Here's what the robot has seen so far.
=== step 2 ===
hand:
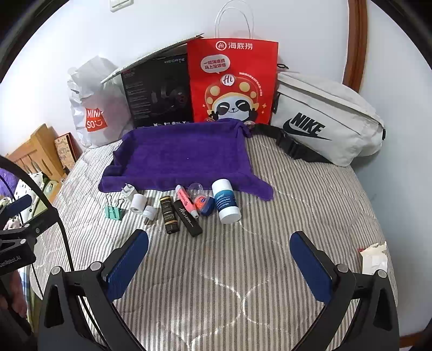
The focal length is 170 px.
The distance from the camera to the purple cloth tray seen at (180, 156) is 39.9 cm.
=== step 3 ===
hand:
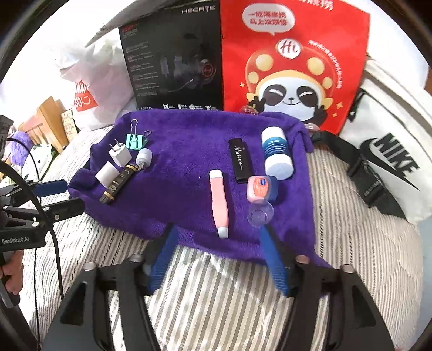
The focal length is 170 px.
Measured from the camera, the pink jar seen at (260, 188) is 18.3 cm away.
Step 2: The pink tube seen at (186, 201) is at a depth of 29.1 cm.
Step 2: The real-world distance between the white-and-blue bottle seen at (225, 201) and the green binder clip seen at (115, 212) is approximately 22.4 cm.
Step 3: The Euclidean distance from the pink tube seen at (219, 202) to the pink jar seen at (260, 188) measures 4.8 cm.
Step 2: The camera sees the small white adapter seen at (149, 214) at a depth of 27.6 cm.
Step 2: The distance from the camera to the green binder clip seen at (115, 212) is 28.5 cm.
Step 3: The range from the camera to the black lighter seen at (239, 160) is 22.1 cm.
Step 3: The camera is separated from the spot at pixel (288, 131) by 23.7 cm.
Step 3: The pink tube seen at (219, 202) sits 18.4 cm from the camera.
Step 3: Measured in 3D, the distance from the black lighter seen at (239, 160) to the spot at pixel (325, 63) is 20.6 cm.
